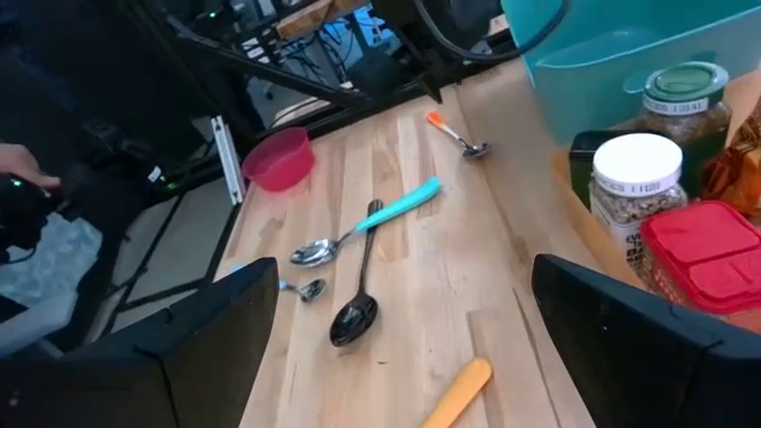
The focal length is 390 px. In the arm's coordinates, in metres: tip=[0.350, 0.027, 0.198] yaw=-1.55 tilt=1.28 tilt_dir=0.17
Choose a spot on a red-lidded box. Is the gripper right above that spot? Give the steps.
Red-lidded box: at (711, 255)
Where the gripper would land: below the image
Offset right in the image ≈ 0.118 m
Offset up in the image ≈ 0.067 m
Image right, in the arm's axes = (cos(yaw), sin(yaw)) = (cos(-1.55), sin(-1.55)) = (0.021, -1.000)
Image up, in the arm's axes = (-sin(yaw), cos(yaw)) = (1.000, 0.021)
Move = offset right × image right + offset up × image up = 0.118 × (0.021, -1.000) + 0.067 × (1.000, 0.021) = (0.069, -0.117) m
Goal = tip + move = (0.350, 0.027) + (0.069, -0.117) = (0.419, -0.090) m
Distance to move = √(0.069² + (-0.117)²) = 0.136 m
Lined up (within 0.02 m)? 0.136 ≥ 0.02, so no
